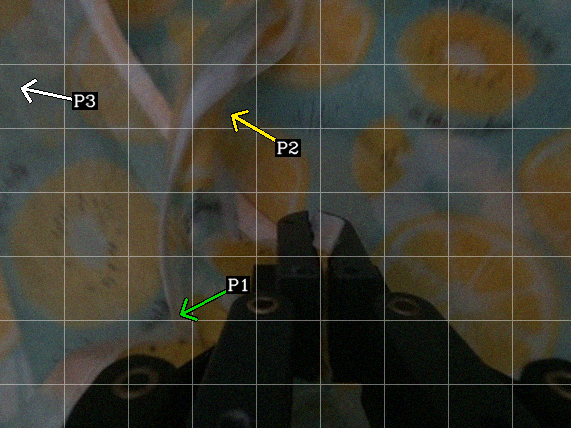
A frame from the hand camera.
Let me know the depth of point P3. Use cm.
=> 14.0
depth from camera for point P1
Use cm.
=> 10.2
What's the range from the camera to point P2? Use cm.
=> 13.3
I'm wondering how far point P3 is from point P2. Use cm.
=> 8.2
